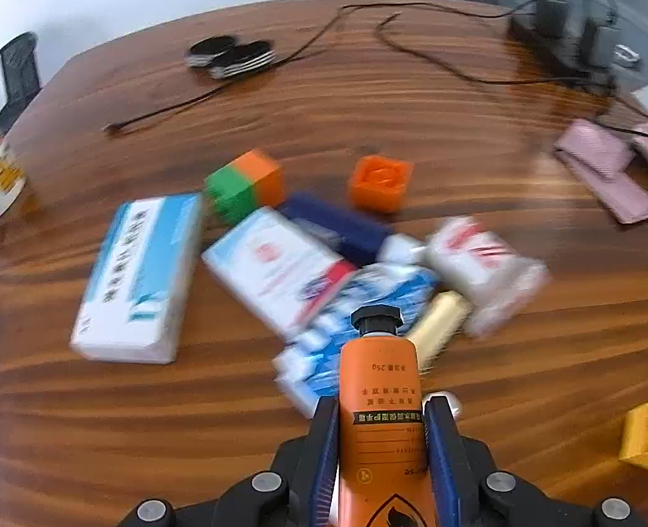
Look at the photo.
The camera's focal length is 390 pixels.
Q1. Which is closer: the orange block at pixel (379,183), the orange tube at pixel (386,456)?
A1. the orange tube

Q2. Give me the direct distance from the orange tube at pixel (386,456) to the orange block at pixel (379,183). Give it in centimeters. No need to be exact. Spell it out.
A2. eighteen centimetres

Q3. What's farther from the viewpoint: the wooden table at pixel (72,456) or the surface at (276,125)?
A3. the surface at (276,125)

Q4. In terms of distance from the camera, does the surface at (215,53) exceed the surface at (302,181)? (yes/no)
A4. yes

